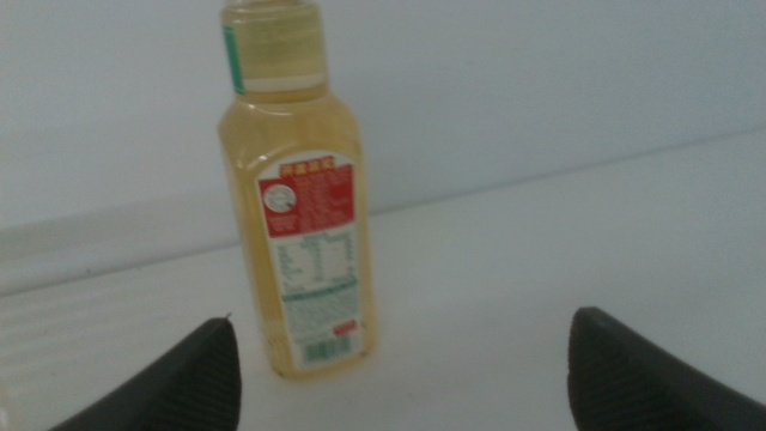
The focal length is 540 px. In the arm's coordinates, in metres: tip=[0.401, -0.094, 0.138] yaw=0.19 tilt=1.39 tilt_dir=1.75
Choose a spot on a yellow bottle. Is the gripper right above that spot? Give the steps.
Yellow bottle: pixel (295, 205)
Spot straight below the gripper: below the picture
Offset right in the picture ≈ -0.039 m
Offset up in the picture ≈ 0.113 m
Picture right, in the arm's axes = (cos(yaw), sin(yaw)) = (cos(0.19), sin(0.19)) = (0.982, 0.189)
Picture up, in the arm's axes = (-sin(yaw), cos(yaw)) = (-0.189, 0.982)
Move = offset right × picture right + offset up × picture up = -0.039 × (0.982, 0.189) + 0.113 × (-0.189, 0.982) = (-0.060, 0.104) m
Target = tip + move = (0.401, -0.094) + (-0.060, 0.104) = (0.341, 0.010) m
Length of the move = √((-0.060)² + 0.104²) = 0.120 m
Lined up (within 0.02 m)? 0.120 ≥ 0.02, so no
